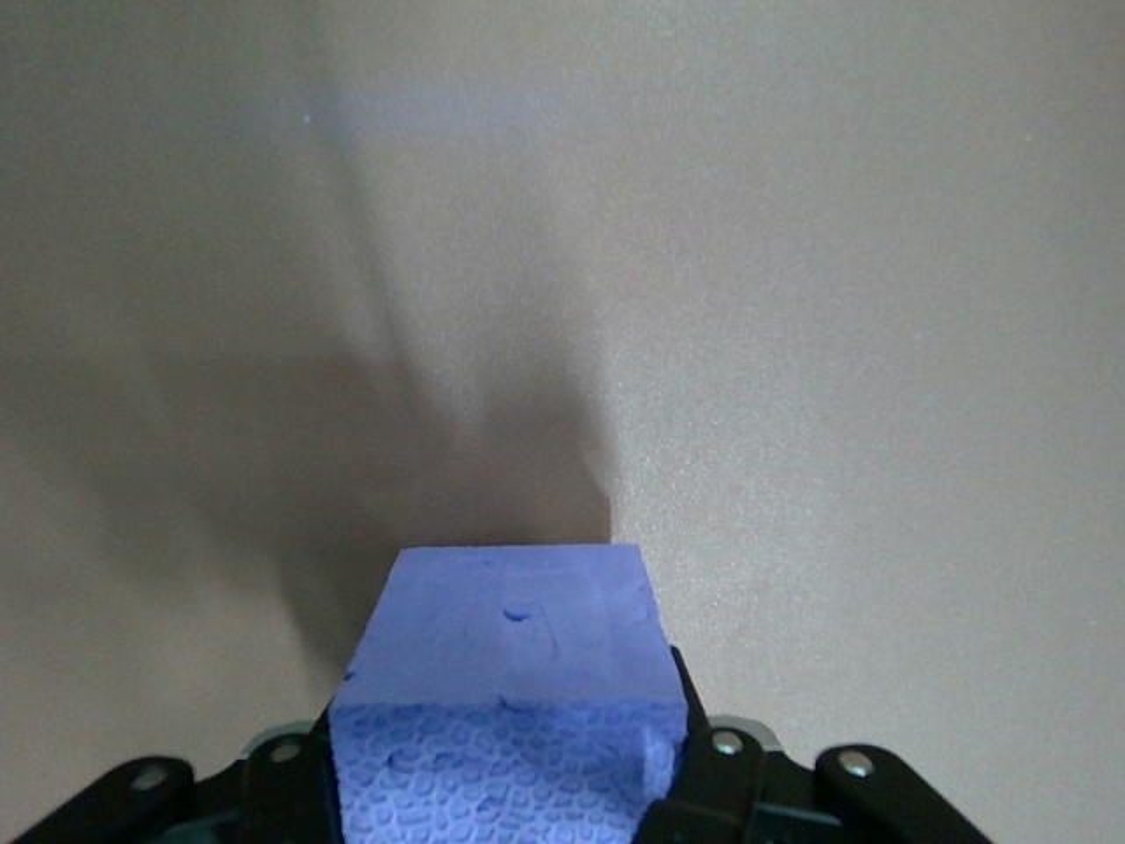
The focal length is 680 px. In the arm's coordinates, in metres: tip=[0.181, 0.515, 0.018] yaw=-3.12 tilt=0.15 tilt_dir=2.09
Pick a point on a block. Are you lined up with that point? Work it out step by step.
Block: pixel (510, 707)
Going straight down, the gripper lands at: (520, 622)
Gap right in the image ≈ -0.001 m
Gap up in the image ≈ 0.029 m, after correcting for the viewing angle (in raw pixels, the point is below the landing spot)
Image right, in the arm's axes = (cos(yaw), sin(yaw)) = (cos(-3.12), sin(-3.12)) = (-1.000, -0.022)
Image up, in the arm's axes = (-sin(yaw), cos(yaw)) = (0.022, -1.000)
Move = gap right × image right + gap up × image up = -0.001 × (-1.000, -0.022) + 0.029 × (0.022, -1.000) = (0.002, -0.029) m
Goal = tip + move = (0.181, 0.515) + (0.002, -0.029) = (0.183, 0.486) m
Distance to move = √(0.002² + (-0.029)²) = 0.029 m
Lined up (within 0.02 m)? 0.029 ≥ 0.02, so no
